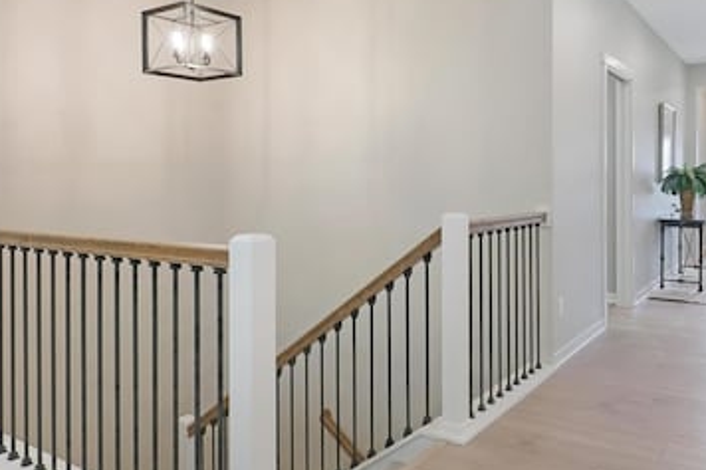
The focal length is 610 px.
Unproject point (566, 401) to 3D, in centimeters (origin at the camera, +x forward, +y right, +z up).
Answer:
(310, 110, -85)

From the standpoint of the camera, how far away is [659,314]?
4.86 meters

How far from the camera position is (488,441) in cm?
271

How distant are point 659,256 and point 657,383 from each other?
3345 millimetres

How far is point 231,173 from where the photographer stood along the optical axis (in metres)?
5.36

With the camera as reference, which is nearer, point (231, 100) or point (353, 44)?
point (353, 44)

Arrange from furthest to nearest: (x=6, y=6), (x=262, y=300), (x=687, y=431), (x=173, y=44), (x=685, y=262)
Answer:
(x=685, y=262) > (x=6, y=6) > (x=173, y=44) > (x=687, y=431) > (x=262, y=300)

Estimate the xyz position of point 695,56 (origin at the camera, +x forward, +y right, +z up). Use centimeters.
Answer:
(692, 426, 222)

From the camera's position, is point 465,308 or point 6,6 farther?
point 6,6

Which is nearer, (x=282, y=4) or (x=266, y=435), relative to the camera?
(x=266, y=435)

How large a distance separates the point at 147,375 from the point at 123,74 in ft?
7.20

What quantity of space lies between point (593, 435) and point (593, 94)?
2431 millimetres

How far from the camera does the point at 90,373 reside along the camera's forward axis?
4528 millimetres

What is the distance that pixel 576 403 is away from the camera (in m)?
3.07

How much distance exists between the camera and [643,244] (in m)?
5.55

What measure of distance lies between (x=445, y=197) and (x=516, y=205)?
0.54m

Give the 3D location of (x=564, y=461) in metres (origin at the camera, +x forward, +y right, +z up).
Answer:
(2.48, 0.86, -0.91)

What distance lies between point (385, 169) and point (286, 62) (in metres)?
1.29

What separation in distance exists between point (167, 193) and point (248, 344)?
3451 millimetres

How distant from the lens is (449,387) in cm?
284

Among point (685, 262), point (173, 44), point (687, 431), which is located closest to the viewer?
point (687, 431)

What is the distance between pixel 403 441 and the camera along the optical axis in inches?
121

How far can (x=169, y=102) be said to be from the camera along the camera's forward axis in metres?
4.93
